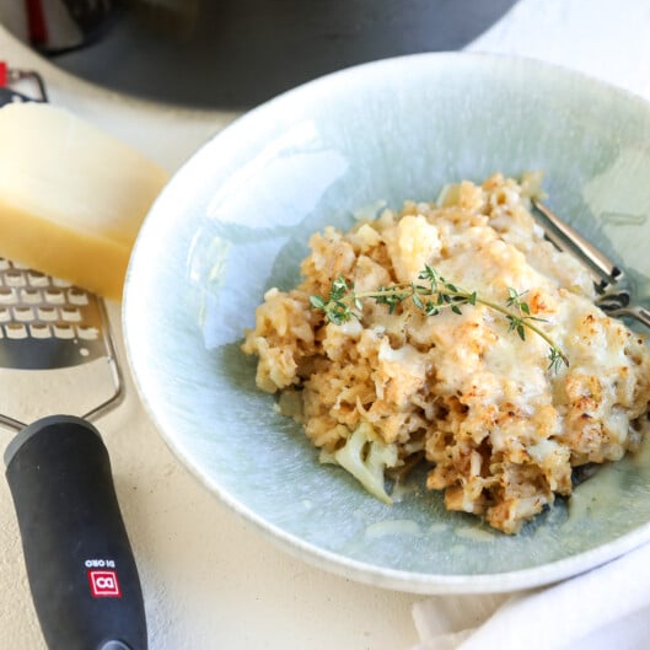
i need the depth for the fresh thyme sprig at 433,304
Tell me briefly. The fresh thyme sprig at 433,304 is at a depth of 0.557 m.
